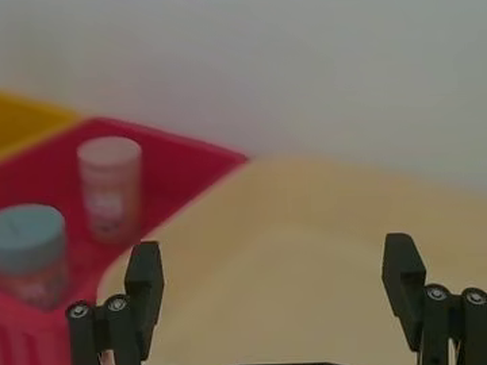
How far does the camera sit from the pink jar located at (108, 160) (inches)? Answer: around 16.6in
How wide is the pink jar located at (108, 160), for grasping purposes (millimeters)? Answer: around 45mm
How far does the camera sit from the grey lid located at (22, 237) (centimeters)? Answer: around 32.0cm
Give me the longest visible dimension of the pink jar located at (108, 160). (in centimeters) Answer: around 8.9cm
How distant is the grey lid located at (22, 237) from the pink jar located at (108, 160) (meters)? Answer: around 0.112m
